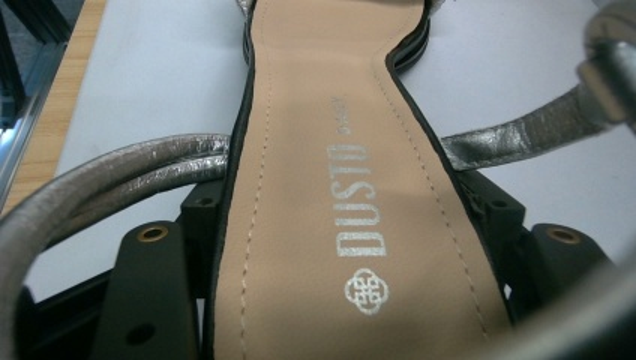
Estimate depth: the point at (122, 95). Answer in a sentence.
=> From the look of it, the point at (122, 95) is 5.5 in from the camera.
Tell me how far into the scene the point at (440, 50) sits, measured from the camera. Answer in a sentence.
=> Relative to the camera, the point at (440, 50) sits at a depth of 6.3 in.
Find the depth of the point at (171, 21). Answer in a sentence.
=> The photo places the point at (171, 21) at a depth of 6.4 in.
From this vantage point, how far off is the point at (35, 99)? Answer in a sentence.
=> The z-distance from the camera to the point at (35, 99) is 37.4 in.
How far from the camera would you say the point at (90, 135) is? Answer in a sentence.
=> The depth of the point at (90, 135) is 5.1 in.
How far is the point at (108, 44) from me, looking through this camera? Answer in a sentence.
=> The point at (108, 44) has a depth from the camera of 6.1 in.
